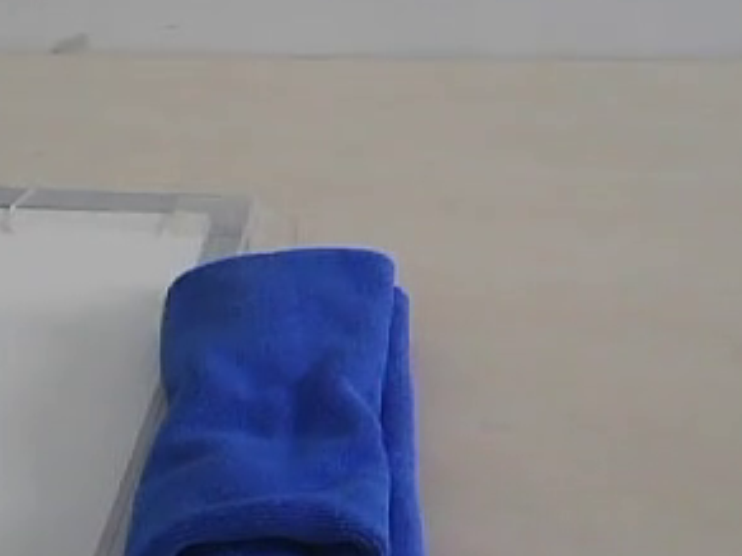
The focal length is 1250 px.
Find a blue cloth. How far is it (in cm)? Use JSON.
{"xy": [278, 483], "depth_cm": 34.6}
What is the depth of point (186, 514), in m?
0.335
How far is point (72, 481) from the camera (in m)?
0.404
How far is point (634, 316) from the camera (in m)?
0.469
